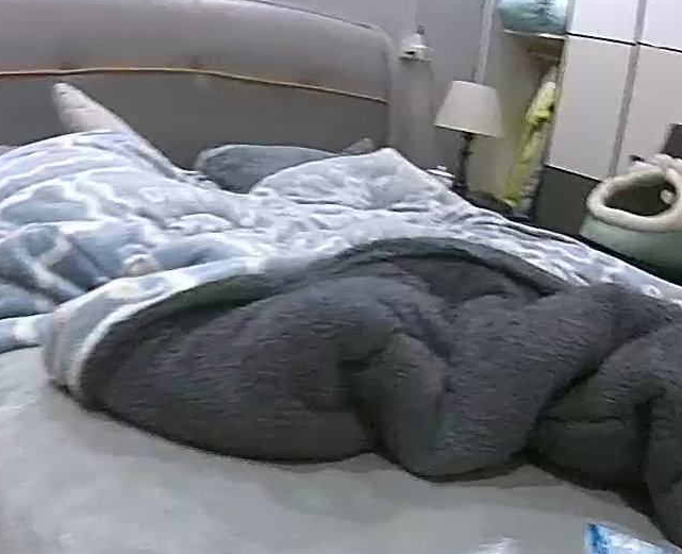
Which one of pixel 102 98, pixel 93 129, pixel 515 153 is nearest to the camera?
pixel 93 129

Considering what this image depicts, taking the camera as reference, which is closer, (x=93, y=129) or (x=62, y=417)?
(x=62, y=417)

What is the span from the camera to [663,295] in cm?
130.0

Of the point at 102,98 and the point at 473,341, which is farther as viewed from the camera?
the point at 102,98

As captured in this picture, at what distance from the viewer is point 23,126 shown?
1493mm

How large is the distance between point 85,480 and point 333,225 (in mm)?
1007

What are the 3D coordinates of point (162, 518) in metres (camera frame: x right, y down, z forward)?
(-0.118, 0.157, 0.399)

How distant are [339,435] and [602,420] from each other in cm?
21.4

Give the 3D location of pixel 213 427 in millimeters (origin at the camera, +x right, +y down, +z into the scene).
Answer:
(-96, 112, 474)

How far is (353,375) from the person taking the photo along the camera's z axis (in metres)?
0.490

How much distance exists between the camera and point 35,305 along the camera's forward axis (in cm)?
68.2

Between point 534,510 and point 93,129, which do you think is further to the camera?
point 93,129

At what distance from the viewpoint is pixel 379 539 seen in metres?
0.408

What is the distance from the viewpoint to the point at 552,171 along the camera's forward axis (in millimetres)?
2628

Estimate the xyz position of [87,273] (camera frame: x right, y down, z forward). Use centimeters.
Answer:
(-27.9, -1.2, 69.5)

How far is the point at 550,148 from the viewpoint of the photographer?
2.632m

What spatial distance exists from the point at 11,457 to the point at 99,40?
1446 mm

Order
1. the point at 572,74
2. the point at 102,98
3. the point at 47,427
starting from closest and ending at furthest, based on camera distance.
the point at 47,427
the point at 102,98
the point at 572,74

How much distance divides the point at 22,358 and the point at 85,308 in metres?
0.163

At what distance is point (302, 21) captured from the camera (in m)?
2.077

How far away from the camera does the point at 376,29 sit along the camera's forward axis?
2.293 meters

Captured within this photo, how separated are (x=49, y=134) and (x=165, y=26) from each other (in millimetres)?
478

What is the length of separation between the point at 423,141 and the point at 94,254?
6.780ft
